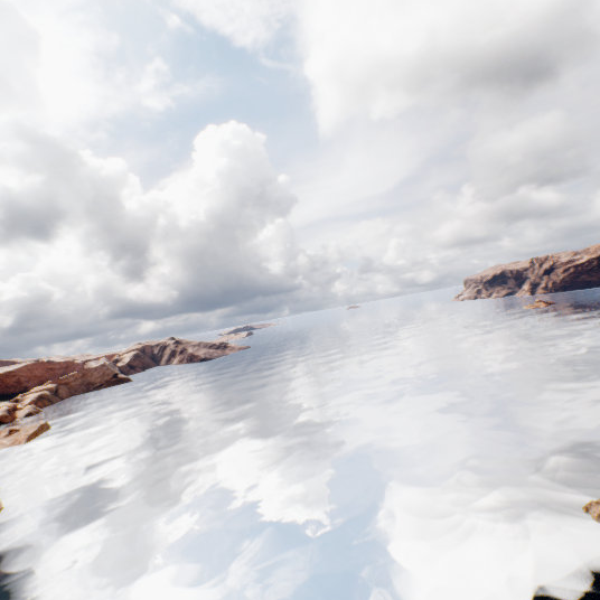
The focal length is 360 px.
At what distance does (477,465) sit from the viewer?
26694 mm

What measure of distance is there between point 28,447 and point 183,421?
25350 millimetres

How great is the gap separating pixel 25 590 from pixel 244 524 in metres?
13.7

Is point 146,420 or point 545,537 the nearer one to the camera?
point 545,537

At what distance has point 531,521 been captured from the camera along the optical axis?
20.0 metres

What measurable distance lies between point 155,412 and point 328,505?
47.2m

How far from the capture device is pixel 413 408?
41.4 m

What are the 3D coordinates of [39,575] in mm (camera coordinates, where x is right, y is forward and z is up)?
(-16893, 21958, -17974)

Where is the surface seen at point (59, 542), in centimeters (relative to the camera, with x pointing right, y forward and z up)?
(-1796, 2544, -1821)

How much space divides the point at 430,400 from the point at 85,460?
4295 centimetres

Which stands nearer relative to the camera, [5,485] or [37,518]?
[37,518]

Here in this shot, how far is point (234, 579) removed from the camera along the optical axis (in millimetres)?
19008

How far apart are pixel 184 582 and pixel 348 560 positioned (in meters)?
9.31

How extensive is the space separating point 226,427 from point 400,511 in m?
28.9

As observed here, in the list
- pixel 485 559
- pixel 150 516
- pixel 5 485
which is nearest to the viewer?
pixel 485 559

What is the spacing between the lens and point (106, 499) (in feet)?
102

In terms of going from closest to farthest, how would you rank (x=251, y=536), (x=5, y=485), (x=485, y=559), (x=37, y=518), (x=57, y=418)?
(x=485, y=559)
(x=251, y=536)
(x=37, y=518)
(x=5, y=485)
(x=57, y=418)

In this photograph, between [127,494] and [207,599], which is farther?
[127,494]

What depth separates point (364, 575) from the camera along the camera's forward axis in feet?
58.6

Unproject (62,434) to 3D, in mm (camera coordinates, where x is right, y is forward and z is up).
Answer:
(-40055, 57868, -22929)

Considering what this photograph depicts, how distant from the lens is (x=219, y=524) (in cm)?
2445

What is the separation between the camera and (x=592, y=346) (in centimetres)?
5456

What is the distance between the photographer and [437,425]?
3516cm
